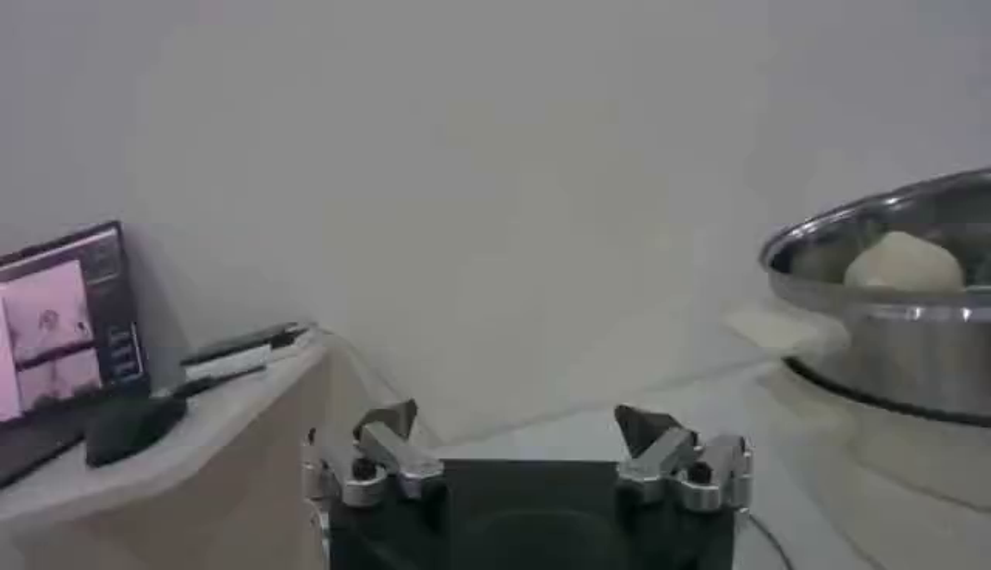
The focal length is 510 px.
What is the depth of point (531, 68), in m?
0.628
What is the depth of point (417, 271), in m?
0.708
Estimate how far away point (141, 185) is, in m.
0.722
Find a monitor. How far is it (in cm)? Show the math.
Location: (70, 341)
Endpoints: (46, 243), (74, 400)
Apparent size = sqrt((74 - 46)^2 + (400 - 243)^2) = 159 px
Physical size ≈ 23.2 cm
Depth = focal length * physical size / apparent size = 510 * 23.2 / 159 = 74.4 cm
